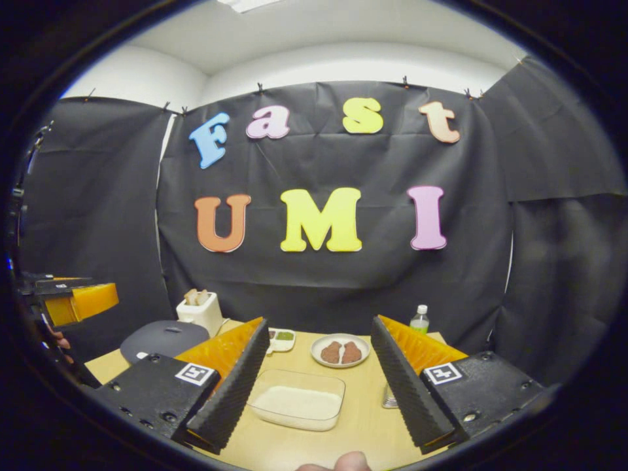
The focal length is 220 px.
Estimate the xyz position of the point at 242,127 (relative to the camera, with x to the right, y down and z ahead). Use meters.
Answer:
(-0.381, -0.654, 0.935)

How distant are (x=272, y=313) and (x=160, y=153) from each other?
1152 mm

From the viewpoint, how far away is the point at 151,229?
34.30 inches

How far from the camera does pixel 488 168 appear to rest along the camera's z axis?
760mm

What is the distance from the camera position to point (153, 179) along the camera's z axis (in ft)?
2.821

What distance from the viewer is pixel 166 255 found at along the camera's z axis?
90.4 centimetres

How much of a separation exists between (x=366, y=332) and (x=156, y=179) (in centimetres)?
139.1

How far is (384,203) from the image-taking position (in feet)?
2.914

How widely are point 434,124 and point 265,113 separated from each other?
91.6cm

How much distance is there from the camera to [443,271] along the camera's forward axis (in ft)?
2.629

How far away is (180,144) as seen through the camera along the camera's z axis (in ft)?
2.940

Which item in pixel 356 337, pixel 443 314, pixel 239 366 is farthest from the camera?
pixel 443 314

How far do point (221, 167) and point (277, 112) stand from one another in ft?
1.486

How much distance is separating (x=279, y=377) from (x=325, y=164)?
96.6cm

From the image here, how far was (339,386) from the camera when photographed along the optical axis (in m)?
0.428

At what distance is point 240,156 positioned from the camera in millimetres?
940

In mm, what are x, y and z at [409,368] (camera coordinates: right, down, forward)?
(43, 67, 69)

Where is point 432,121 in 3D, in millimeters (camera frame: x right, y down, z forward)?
(639, -712, 847)

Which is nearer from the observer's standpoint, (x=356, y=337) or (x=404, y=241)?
(x=356, y=337)

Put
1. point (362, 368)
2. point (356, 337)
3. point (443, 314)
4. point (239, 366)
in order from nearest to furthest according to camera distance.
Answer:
point (239, 366), point (362, 368), point (356, 337), point (443, 314)

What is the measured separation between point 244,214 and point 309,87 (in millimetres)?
913

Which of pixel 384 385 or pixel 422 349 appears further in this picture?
pixel 384 385

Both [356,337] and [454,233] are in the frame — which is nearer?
[356,337]
